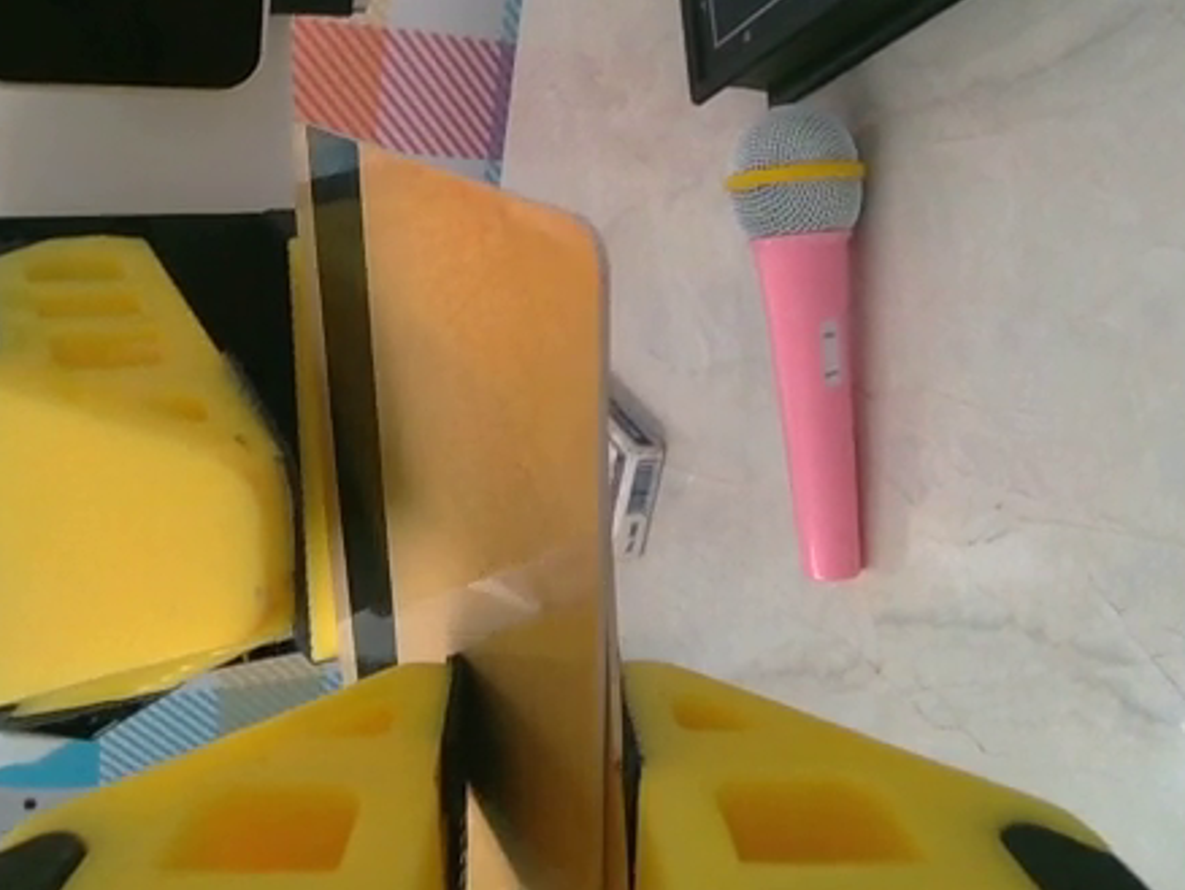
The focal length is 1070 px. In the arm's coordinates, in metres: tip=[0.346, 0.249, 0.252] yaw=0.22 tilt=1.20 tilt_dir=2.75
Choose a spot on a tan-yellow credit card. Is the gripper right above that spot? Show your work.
Tan-yellow credit card: pixel (482, 396)
Where the gripper would land: (537, 715)
Gap right in the picture ≈ 0.007 m (measured in the arm's xy plane; from this camera angle, the point appears left of the landing spot)
Gap up in the picture ≈ 0.027 m
Picture right, in the arm's axes = (cos(yaw), sin(yaw)) = (cos(0.22), sin(0.22)) = (0.976, 0.218)
Picture up, in the arm's axes = (-sin(yaw), cos(yaw)) = (-0.218, 0.976)
Move = gap right × picture right + gap up × picture up = 0.007 × (0.976, 0.218) + 0.027 × (-0.218, 0.976) = (0.001, 0.028) m
Goal = tip + move = (0.346, 0.249) + (0.001, 0.028) = (0.347, 0.277) m
Length of the move = √(0.001² + 0.028²) = 0.028 m
Lined up (within 0.02 m)? 0.028 ≥ 0.02, so no
